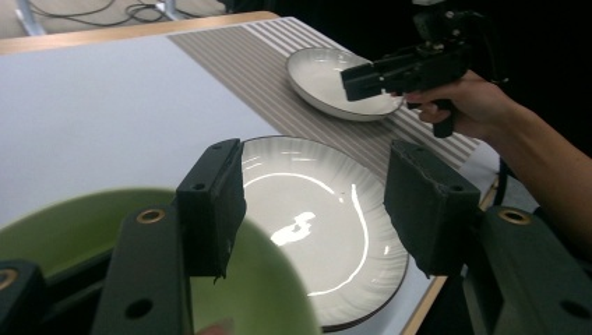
Operator: Is the spot at (x=416, y=162) more in the foreground than the spot at (x=157, y=144)? Write 1 for yes and 0 for no.
Robot: 1
Operator: Compute the norm of the vector from the spot at (x=299, y=30) to the spot at (x=157, y=144). Answer in a sentence.
Robot: The straight-line distance between the spot at (x=299, y=30) and the spot at (x=157, y=144) is 42.7 centimeters.
Operator: Given the spot at (x=299, y=30) and the spot at (x=543, y=159), return the one closer to the camera. Answer in a sentence.
Robot: Of the spot at (x=299, y=30) and the spot at (x=543, y=159), the lower depth value goes to the spot at (x=543, y=159).
